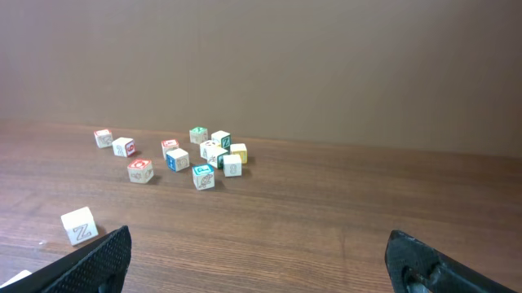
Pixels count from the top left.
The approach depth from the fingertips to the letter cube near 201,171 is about 12 in.
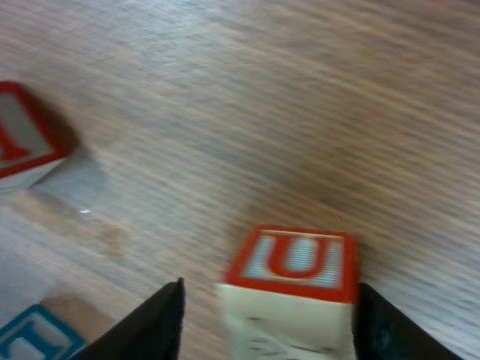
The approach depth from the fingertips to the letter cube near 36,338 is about 1 in.
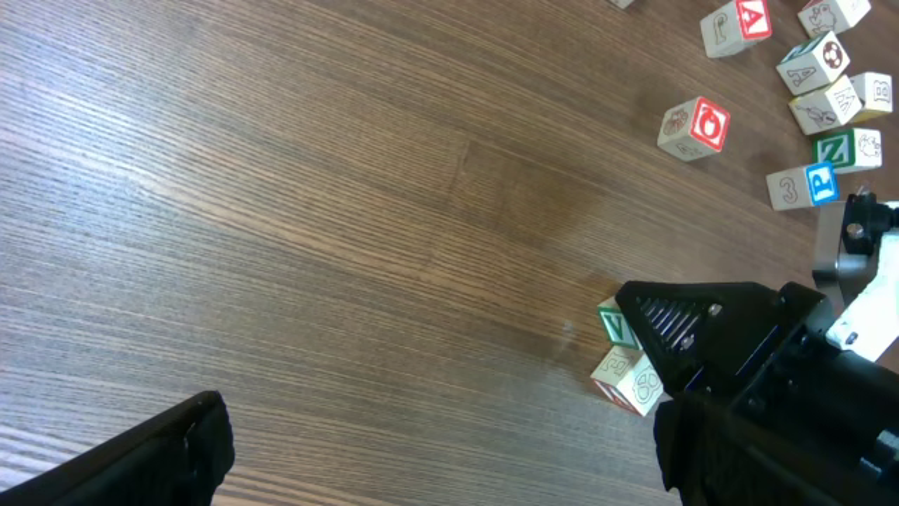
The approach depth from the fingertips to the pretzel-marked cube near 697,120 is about 10 in.
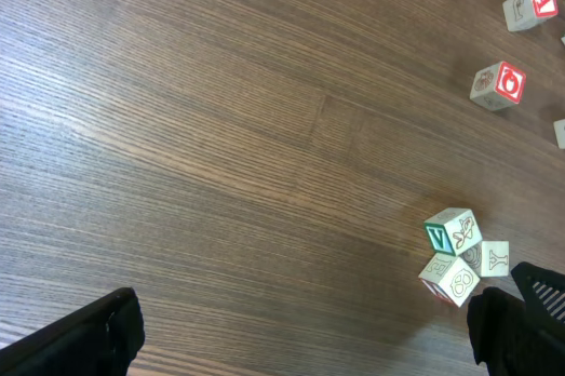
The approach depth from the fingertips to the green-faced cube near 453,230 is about 7 in.
